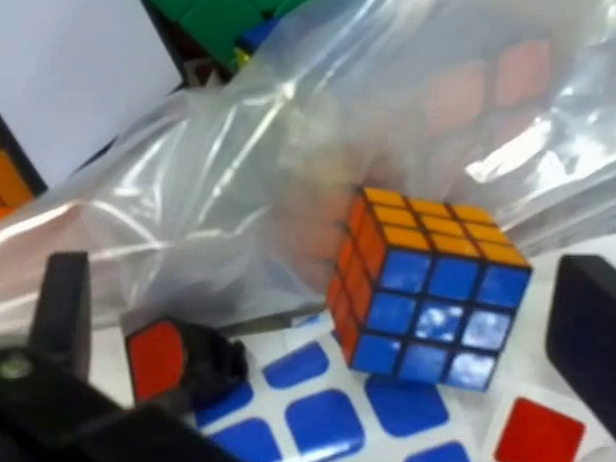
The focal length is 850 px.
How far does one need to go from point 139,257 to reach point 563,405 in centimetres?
9.5

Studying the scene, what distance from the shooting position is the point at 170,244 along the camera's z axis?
0.575 feet

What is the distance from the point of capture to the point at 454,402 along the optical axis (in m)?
0.194

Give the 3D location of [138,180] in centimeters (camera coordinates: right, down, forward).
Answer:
(-3.5, -1.0, 17.0)

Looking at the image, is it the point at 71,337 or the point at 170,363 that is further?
the point at 170,363

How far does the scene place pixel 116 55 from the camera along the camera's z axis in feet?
0.652

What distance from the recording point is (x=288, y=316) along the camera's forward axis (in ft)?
0.678

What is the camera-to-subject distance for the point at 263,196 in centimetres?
18.1

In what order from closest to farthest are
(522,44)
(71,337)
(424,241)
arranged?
(71,337) < (424,241) < (522,44)

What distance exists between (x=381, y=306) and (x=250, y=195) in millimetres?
35

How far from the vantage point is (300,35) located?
0.585 feet

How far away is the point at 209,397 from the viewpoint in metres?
0.196

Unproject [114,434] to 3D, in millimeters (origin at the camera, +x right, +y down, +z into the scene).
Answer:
(-21, 22, 92)

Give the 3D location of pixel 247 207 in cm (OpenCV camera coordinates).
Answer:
(-1.3, -0.5, 18.0)

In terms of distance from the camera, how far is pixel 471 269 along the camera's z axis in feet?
0.565

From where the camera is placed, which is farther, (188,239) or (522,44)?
(522,44)

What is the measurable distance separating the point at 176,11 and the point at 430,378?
0.117 m

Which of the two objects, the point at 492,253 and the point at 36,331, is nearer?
the point at 36,331

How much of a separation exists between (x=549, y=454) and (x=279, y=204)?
0.253ft

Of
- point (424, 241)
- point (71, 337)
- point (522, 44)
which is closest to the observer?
point (71, 337)

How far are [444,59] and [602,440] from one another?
87 mm

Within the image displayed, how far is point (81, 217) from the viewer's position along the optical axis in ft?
0.544

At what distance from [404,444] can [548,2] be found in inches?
3.98
